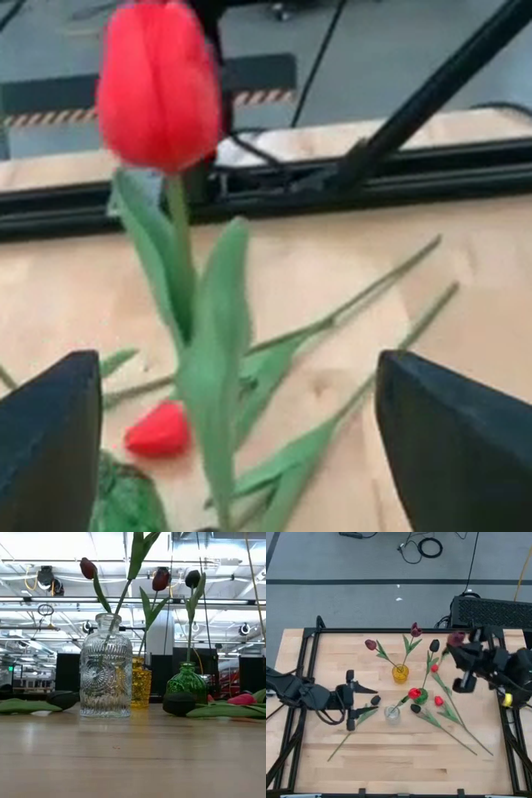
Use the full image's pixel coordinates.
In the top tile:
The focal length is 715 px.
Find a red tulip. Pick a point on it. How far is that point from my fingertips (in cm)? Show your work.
Where the fingertips would meet: pixel (240, 395), depth ≈ 11.0 cm
Red tulip: pixel (159, 84), depth ≈ 18.9 cm
Forward = object depth - fingertip depth = 18.9 - 11.0 = 7.9 cm
Right of the fingertips ≈ -1.4 cm
Down from the fingertips ≈ -6.8 cm
Distance = √(forward² + right² + down²) = √(7.9² + (-1.4)² + (-6.8)²) = 10.5 cm
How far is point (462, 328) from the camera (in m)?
0.526
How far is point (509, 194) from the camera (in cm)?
64.6
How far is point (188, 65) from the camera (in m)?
0.190
